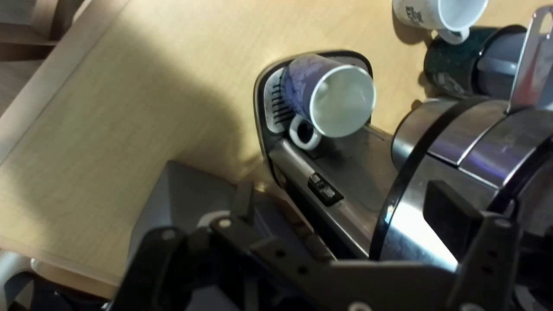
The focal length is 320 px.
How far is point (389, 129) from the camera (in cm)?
51.4
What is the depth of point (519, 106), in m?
0.183
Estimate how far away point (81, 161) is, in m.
0.367
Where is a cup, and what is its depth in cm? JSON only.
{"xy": [327, 87], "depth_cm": 33.2}
